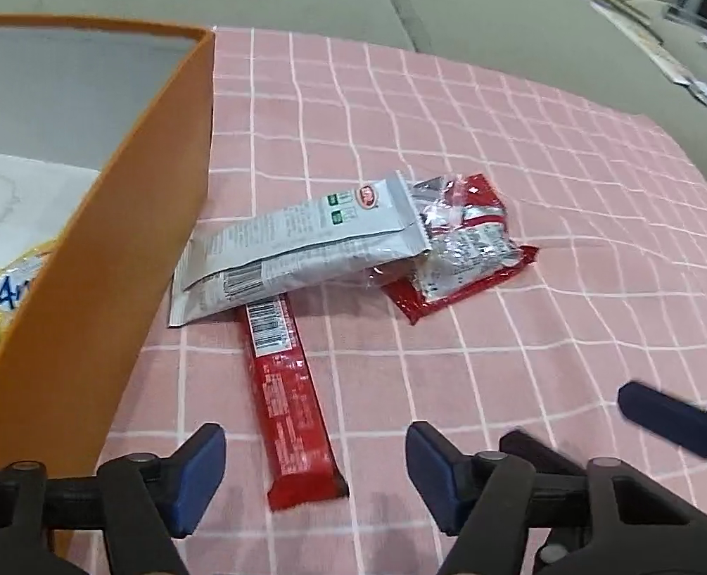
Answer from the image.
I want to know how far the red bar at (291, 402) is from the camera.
242mm

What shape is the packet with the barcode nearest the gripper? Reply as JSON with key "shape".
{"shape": "long narrow rectangle"}

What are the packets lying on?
pink cloth with white grid lines

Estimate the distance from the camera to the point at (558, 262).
370mm

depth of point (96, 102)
281mm

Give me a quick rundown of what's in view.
Three wrapped packets are piled together: a silvery-white one on top, a red one with a barcode, and a red and clear one. An open box with orange-brown sides is on the left, with a yellow packet partly visible inside. Dark gripper fingers show along the bottom edge.

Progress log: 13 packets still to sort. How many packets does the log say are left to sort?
13 packets

